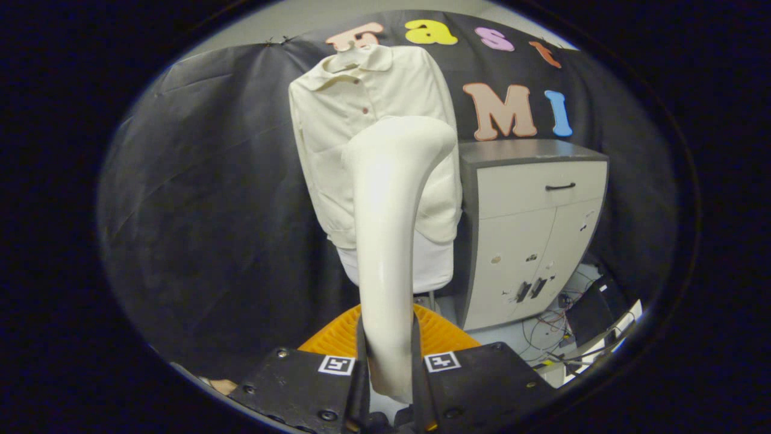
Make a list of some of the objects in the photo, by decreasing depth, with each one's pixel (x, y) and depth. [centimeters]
yellow letter: [489, 108]; 61.1 cm
white cabinet: [532, 208]; 40.5 cm
cream button jacket: [329, 106]; 37.7 cm

